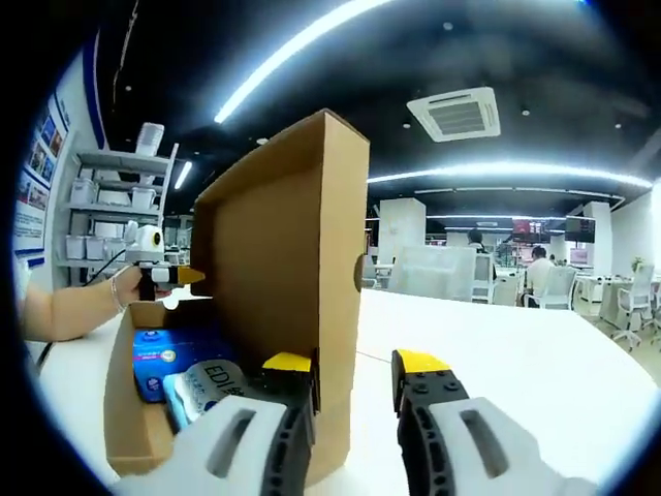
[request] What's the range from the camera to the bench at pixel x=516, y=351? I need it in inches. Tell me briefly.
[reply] From the lens, the bench at pixel x=516, y=351 is about 11.6 inches away.
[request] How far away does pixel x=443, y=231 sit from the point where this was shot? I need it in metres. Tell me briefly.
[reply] In this image, the depth of pixel x=443, y=231 is roughly 5.546 metres.
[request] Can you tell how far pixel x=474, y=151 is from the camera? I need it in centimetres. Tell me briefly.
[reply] The distance from the camera to pixel x=474, y=151 is 262.5 centimetres.
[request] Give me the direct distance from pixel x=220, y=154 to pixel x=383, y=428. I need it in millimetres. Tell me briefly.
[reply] The straight-line distance between pixel x=220, y=154 and pixel x=383, y=428 is 4309 millimetres.
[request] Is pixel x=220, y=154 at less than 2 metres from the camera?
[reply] No
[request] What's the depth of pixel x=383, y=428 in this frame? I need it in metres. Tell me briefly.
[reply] Seen from the camera, pixel x=383, y=428 lies at a depth of 0.165 metres.
